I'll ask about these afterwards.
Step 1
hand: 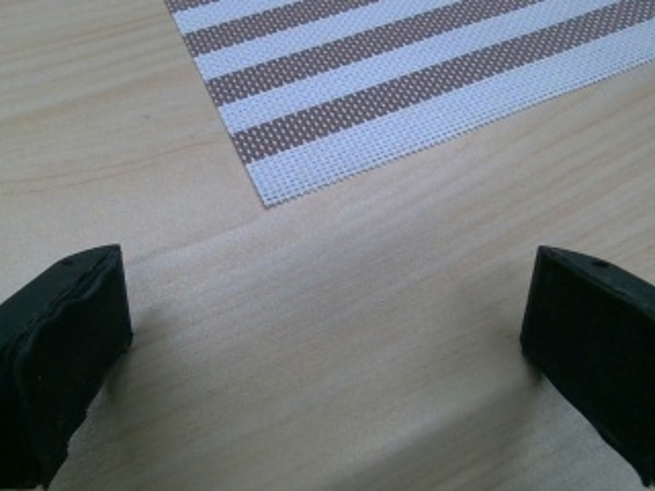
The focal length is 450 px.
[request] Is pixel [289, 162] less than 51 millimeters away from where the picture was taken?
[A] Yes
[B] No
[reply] B
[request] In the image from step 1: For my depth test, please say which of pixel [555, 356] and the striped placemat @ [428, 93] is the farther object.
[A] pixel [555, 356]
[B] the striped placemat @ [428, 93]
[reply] B
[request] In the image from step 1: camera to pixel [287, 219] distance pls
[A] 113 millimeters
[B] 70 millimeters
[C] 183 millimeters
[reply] A
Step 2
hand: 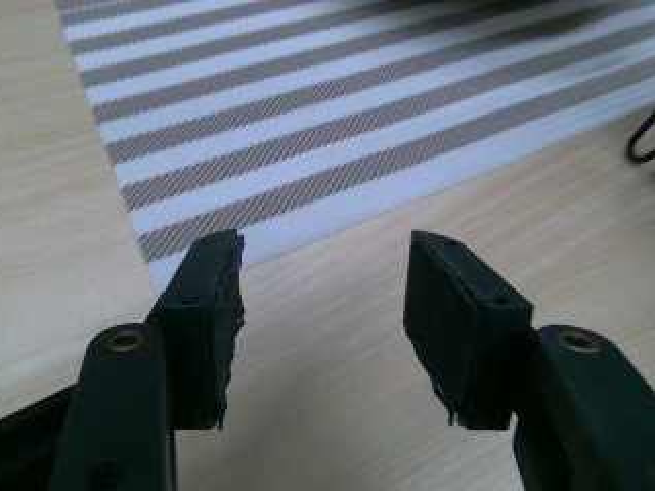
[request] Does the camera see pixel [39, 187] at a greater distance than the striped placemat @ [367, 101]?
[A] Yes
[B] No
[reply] B
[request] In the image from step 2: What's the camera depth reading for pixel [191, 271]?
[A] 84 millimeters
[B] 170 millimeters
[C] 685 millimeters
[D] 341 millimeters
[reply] A
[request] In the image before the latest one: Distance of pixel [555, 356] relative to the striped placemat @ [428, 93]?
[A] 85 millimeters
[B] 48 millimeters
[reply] A
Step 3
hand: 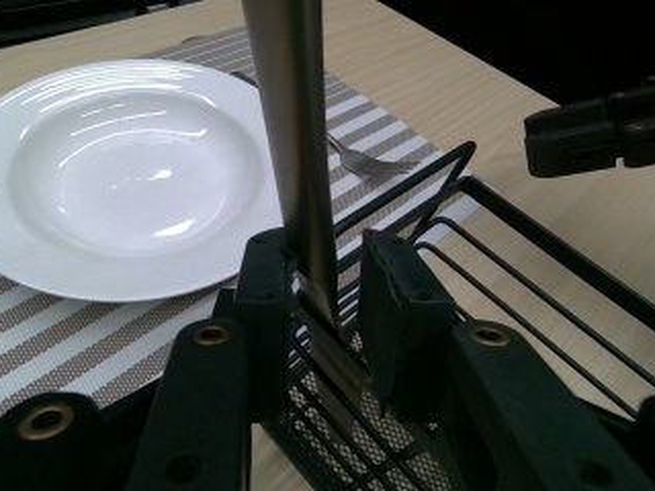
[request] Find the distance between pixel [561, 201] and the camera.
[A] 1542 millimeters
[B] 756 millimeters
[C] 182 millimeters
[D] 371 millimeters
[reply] D
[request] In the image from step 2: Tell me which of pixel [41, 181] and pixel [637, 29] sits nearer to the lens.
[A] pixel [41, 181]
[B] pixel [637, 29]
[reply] A
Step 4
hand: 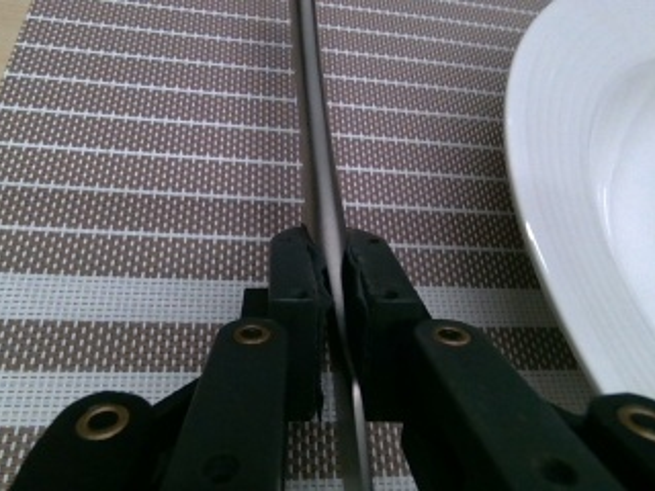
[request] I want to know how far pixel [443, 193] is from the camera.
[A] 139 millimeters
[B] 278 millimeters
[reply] A
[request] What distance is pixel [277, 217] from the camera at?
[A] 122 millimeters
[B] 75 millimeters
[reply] A
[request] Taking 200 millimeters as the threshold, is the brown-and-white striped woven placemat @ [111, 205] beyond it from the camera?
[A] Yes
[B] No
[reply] B
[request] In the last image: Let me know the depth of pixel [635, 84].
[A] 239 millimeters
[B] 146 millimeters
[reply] B
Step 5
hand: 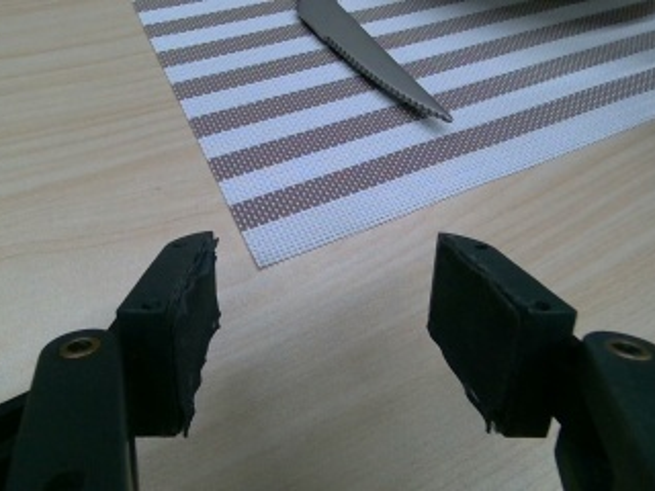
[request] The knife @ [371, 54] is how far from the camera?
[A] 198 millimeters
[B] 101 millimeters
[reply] A
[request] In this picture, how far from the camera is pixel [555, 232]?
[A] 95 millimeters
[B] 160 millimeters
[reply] B
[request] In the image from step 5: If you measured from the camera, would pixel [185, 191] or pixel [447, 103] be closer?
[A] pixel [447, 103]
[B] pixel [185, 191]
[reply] B
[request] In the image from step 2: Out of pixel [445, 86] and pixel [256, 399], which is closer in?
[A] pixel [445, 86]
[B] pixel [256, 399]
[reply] B
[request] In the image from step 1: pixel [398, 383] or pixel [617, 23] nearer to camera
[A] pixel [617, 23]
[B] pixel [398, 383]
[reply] B
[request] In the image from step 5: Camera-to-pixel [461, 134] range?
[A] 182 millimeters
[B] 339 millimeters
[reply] A
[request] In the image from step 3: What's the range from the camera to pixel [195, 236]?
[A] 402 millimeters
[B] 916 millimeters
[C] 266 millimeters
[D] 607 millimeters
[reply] C
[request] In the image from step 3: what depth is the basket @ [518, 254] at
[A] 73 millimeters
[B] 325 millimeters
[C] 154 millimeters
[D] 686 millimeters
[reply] B
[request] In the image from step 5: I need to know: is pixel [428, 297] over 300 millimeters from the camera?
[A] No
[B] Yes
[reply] A
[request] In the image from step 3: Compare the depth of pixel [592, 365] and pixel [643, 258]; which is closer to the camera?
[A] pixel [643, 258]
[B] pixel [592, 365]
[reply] B
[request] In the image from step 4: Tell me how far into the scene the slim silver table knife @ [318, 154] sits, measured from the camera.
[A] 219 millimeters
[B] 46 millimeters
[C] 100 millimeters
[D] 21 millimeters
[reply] C
